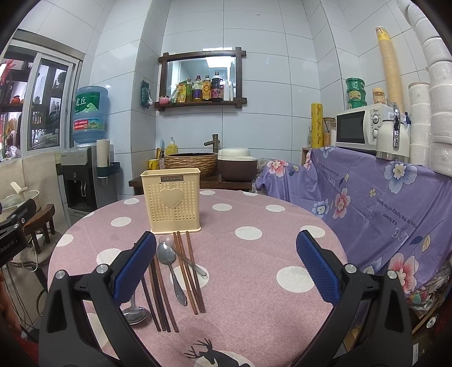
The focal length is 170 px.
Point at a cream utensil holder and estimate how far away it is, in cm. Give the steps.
Position in the image: (171, 199)
Edges: (145, 202), (199, 199)
Apparent span = √((199 − 145)² + (202 − 199)²) = 54 px
True span ≈ 13.5 cm
Distance from the camera = focal length × true span / apparent span = 170 × 13.5 / 54 = 42.5 cm
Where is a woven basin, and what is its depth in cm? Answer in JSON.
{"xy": [191, 162], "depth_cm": 102.8}
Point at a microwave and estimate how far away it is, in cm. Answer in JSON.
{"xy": [364, 128], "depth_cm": 65.5}
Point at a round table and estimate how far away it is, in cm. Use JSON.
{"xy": [254, 254], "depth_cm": 33.7}
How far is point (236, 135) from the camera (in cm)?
140.4
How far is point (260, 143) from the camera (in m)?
1.412
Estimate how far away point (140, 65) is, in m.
0.974
